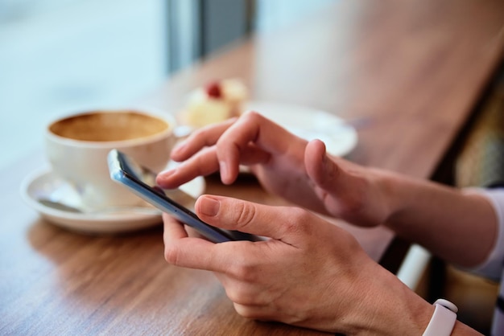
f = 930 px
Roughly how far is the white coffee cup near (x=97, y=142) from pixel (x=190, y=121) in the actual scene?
roughly 21.4 cm

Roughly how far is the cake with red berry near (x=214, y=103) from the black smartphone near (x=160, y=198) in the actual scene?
roughly 37.8 cm

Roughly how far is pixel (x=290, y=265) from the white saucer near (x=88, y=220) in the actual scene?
roughly 19.6 cm

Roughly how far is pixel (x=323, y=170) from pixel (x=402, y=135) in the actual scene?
roughly 37.4 cm

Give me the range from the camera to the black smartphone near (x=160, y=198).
roughly 64.5 cm

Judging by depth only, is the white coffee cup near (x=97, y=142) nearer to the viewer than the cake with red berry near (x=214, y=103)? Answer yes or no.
yes

